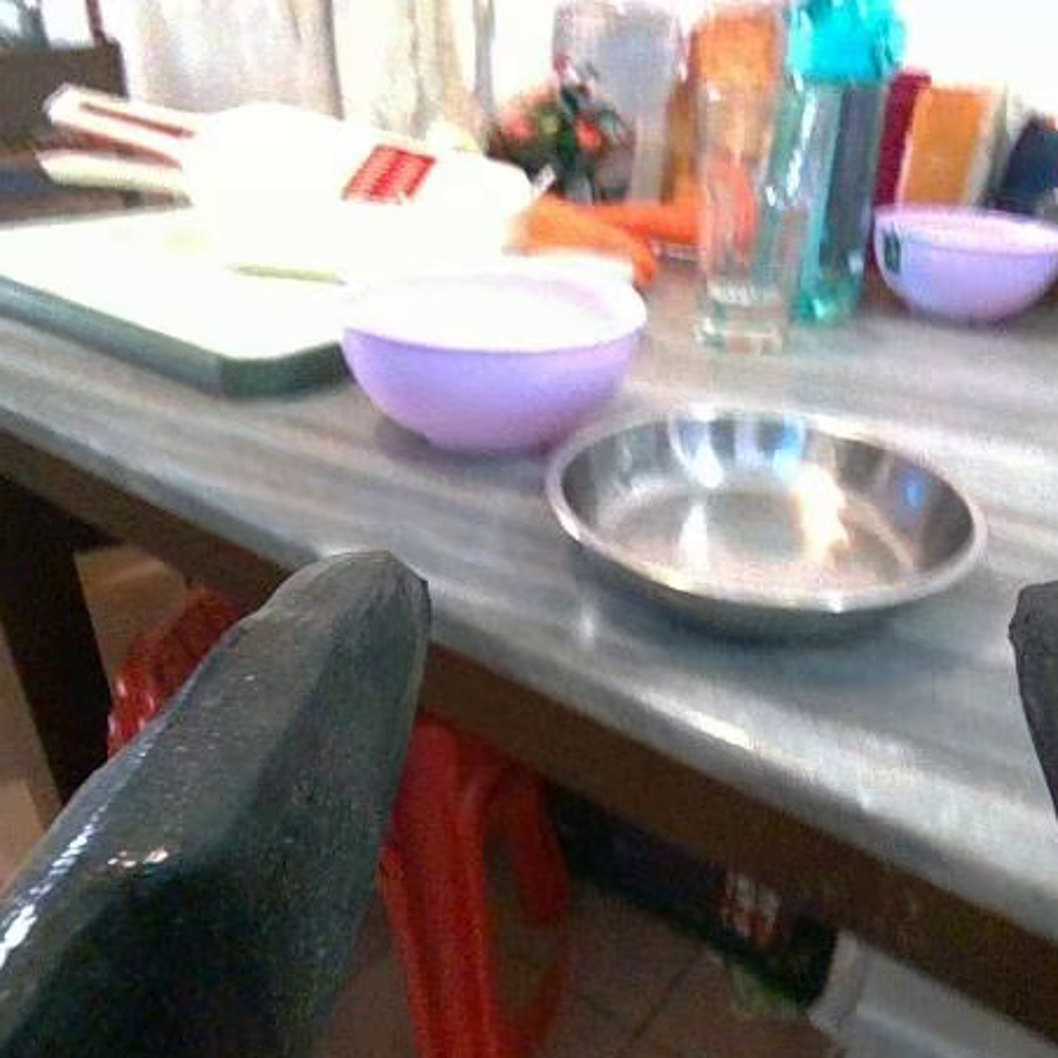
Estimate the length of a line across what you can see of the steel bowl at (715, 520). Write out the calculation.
Actual size ≈ 14.4 cm
Edges: (551, 509), (983, 538)
Apparent size = sqrt((983 - 551)^2 + (538 - 509)^2) = 433 px
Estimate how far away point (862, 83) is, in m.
0.592
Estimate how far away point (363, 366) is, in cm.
39.7
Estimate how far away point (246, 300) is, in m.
0.557
